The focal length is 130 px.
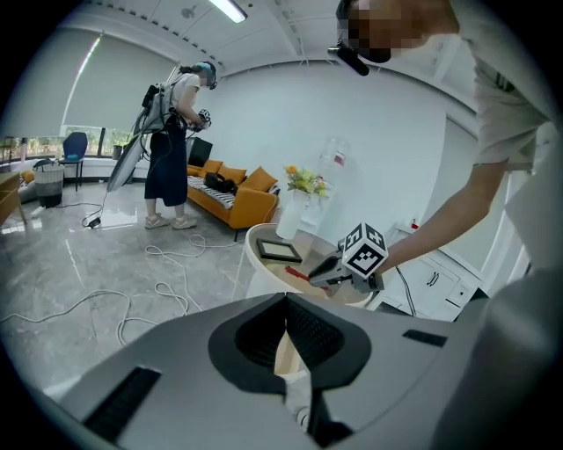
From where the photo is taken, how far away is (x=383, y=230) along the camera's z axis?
1212 millimetres

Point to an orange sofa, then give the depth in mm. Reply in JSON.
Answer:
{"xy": [250, 207], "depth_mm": 1286}

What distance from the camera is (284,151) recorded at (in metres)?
1.586

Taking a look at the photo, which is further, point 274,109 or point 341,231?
point 274,109

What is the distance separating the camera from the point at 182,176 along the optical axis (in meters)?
0.918

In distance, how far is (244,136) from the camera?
1828mm

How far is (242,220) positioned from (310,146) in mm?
1168

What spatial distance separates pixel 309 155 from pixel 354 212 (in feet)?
2.783

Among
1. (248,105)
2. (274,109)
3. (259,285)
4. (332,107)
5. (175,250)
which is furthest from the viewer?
(248,105)

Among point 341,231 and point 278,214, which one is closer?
point 341,231

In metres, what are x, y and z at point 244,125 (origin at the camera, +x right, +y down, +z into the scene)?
(-0.643, -1.638, 1.814)

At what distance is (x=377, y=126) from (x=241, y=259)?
1815 millimetres

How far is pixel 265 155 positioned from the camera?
171.3cm

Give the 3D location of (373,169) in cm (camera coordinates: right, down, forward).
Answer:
(94.4, -59.6, 118.3)

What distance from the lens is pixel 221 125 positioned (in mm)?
2037

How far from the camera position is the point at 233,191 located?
1507mm

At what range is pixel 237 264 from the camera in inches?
39.19

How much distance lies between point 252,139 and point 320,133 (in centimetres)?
101.1

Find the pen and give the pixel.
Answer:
(297, 274)
